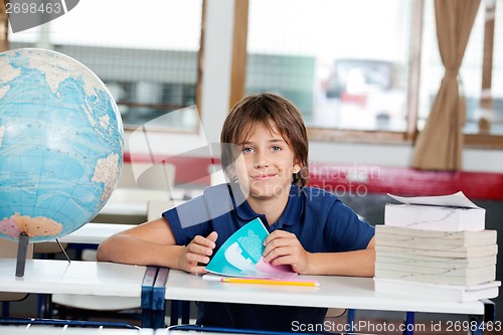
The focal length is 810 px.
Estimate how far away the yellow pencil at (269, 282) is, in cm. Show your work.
Opposite edges: (220, 280), (318, 284)
Real size across the line of sight ≈ 23.8 cm
Apparent size = √((318 - 220)² + (284 - 280)²) = 98 px
Depth = focal length × real size / apparent size = 810 × 23.8 / 98 = 196.7 cm
